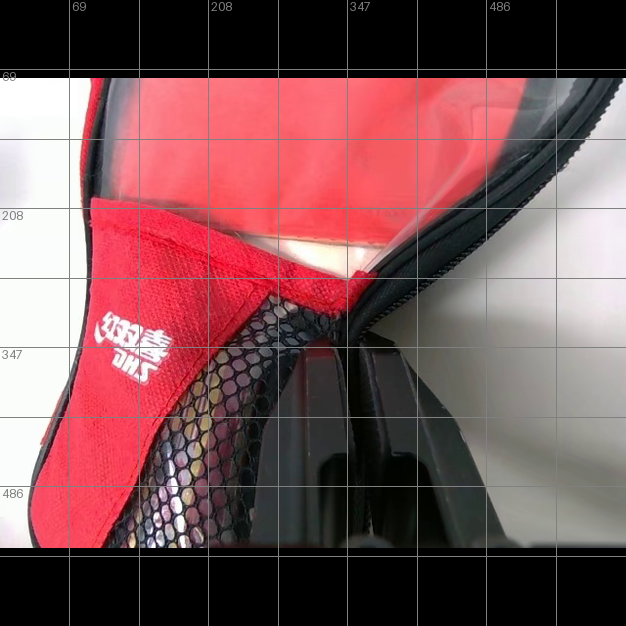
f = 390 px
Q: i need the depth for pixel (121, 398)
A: 116 mm
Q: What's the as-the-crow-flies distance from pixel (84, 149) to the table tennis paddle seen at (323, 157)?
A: 103 mm
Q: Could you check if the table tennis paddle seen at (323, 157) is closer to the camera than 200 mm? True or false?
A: true
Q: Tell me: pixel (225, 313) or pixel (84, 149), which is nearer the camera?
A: pixel (225, 313)
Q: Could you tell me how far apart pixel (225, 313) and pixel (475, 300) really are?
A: 70 mm
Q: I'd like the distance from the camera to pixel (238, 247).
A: 107 mm
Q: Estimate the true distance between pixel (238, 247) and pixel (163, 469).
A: 64 mm
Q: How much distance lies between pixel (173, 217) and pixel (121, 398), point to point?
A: 57 mm
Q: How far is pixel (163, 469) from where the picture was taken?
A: 106 mm
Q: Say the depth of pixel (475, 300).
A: 107 mm
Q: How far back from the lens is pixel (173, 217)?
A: 113 mm
